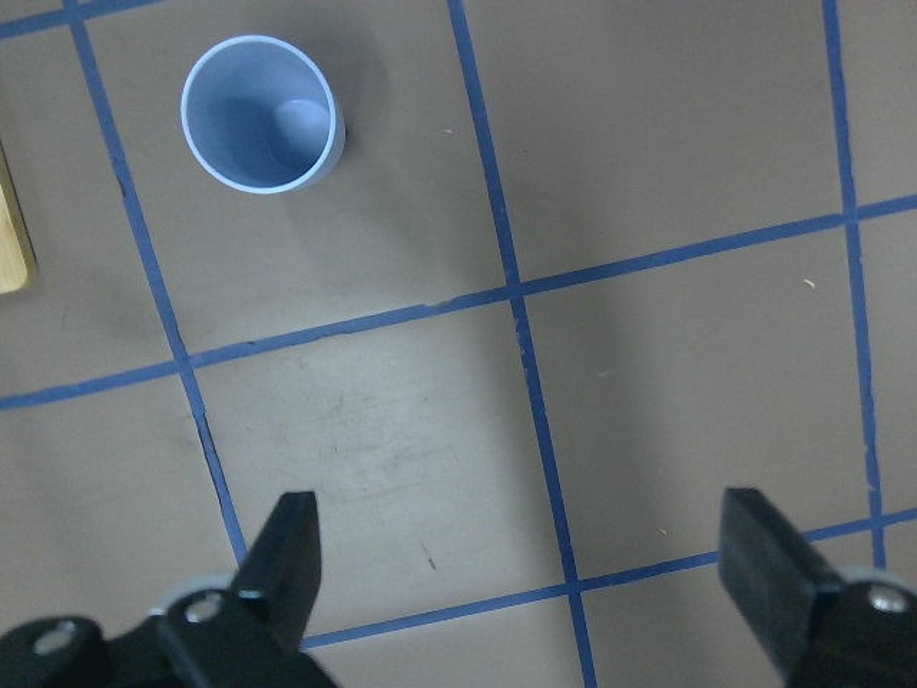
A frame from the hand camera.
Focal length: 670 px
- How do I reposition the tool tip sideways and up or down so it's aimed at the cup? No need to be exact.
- 6 inches to the left; 5 inches up
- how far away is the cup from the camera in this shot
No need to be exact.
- about 17 inches
